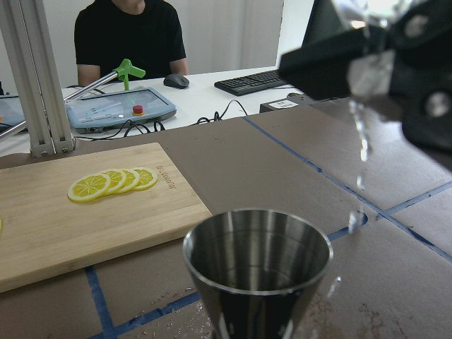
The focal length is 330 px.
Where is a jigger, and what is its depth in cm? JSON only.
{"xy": [258, 263], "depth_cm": 15.5}
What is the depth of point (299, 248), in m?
0.15
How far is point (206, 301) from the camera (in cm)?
11.8
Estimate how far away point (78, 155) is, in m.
0.57
